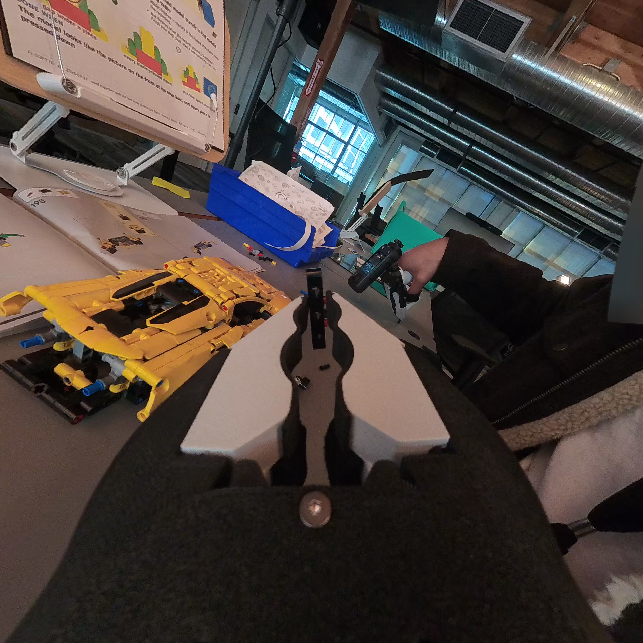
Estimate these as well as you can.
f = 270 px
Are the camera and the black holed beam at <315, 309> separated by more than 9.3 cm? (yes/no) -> Yes
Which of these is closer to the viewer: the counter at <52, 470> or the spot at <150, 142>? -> It looks like the counter at <52, 470> is nearer.
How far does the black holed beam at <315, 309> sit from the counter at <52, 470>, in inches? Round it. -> Straight line: 6 in.
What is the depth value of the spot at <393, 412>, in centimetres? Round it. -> The depth is 7 cm.
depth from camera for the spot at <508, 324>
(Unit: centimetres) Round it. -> The depth is 51 cm.
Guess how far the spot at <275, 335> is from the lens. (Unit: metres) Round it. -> The depth is 0.10 m.
